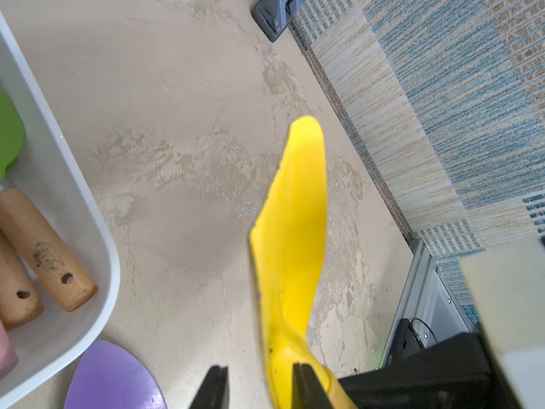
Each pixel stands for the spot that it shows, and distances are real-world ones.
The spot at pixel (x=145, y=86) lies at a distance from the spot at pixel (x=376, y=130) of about 45.8 cm.
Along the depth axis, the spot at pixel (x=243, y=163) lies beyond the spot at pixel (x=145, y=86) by 6.2 cm.
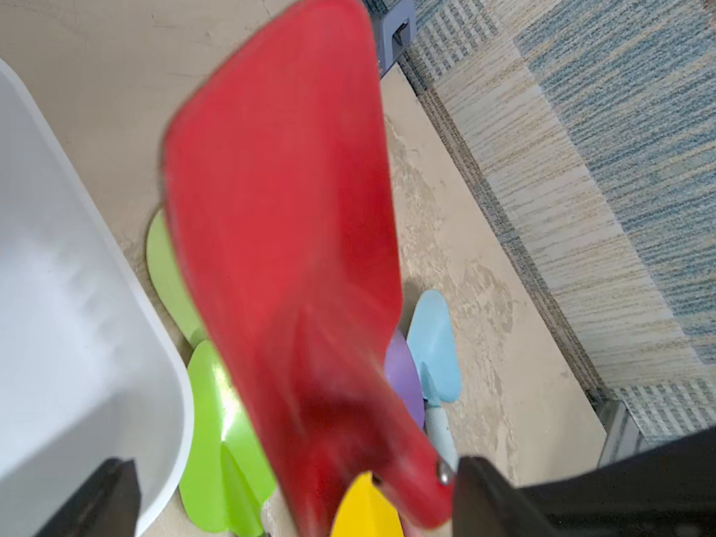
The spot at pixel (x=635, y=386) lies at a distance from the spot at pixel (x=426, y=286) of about 33.7 cm.
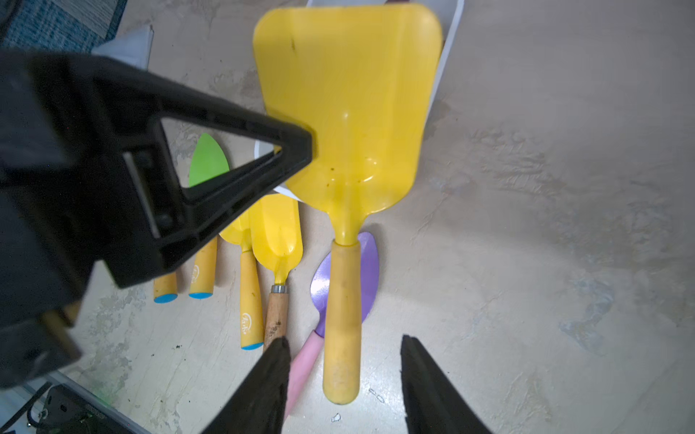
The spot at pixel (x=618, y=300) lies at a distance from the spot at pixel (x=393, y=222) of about 20.0 cm.
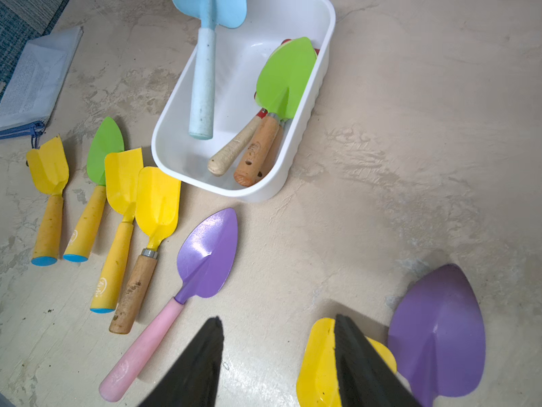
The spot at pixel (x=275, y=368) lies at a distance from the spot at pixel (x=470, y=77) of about 37.5 cm.
